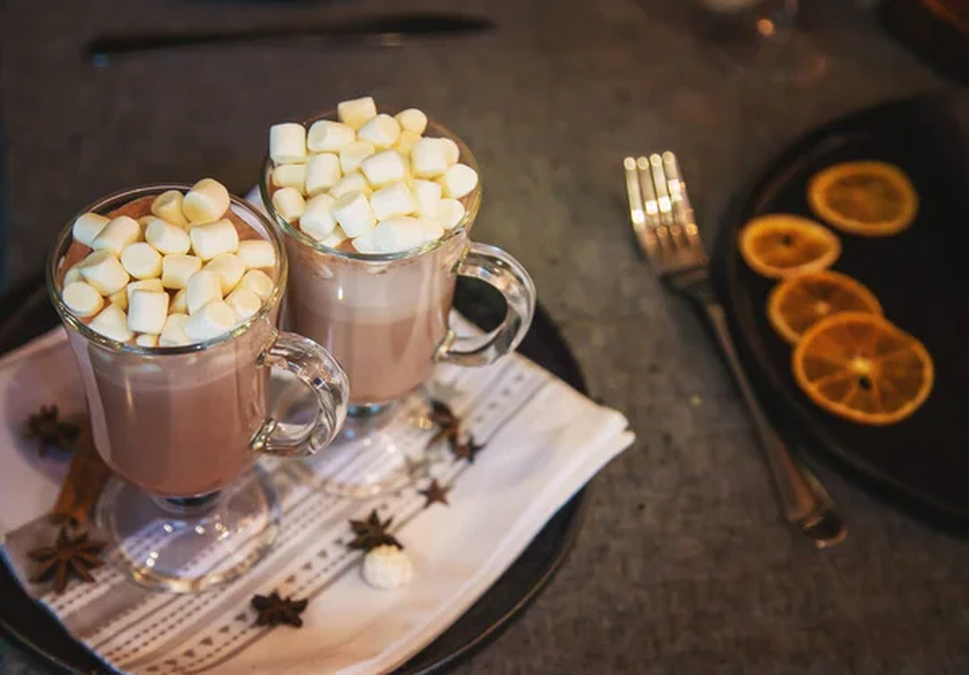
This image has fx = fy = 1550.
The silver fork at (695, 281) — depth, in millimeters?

Looking through the camera, the silver fork at (695, 281) is about 671 millimeters away.

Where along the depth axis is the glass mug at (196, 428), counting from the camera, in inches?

Relative to the camera, the glass mug at (196, 428) sits at a depth of 20.4 inches.

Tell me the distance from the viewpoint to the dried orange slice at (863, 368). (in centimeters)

The dried orange slice at (863, 368) is at a depth of 64.0 centimeters.

